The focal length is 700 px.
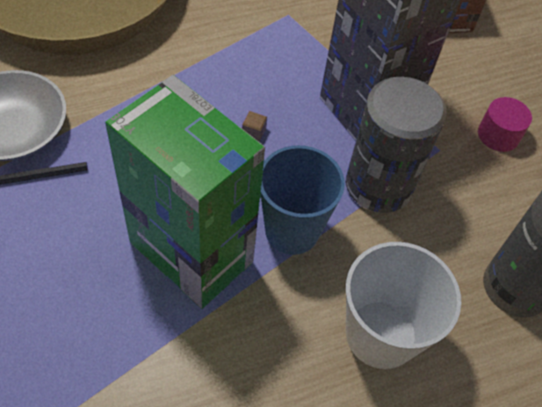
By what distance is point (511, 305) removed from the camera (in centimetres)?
59.8

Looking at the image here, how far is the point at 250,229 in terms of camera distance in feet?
1.836

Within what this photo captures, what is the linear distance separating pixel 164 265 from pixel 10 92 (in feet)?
0.838

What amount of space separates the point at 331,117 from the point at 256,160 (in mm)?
256

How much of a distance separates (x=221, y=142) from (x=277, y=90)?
0.270 metres

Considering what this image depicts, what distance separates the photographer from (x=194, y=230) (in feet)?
1.596

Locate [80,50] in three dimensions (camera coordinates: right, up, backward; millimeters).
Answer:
(-199, 159, -726)

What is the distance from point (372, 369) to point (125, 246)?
240 mm

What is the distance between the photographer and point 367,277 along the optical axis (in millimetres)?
567

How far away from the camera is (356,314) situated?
511 mm

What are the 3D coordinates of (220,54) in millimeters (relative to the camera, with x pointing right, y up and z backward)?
(-54, 160, -752)

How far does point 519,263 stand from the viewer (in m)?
0.558

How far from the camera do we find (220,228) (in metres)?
0.506

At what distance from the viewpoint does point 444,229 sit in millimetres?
653

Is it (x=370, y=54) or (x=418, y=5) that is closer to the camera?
(x=418, y=5)

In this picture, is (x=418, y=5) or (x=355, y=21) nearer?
(x=418, y=5)

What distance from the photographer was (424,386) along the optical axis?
1.872ft

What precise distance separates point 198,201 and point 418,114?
0.215 meters

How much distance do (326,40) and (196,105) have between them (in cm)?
32.7

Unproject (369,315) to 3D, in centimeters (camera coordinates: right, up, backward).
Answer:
(8.4, -9.6, -59.7)
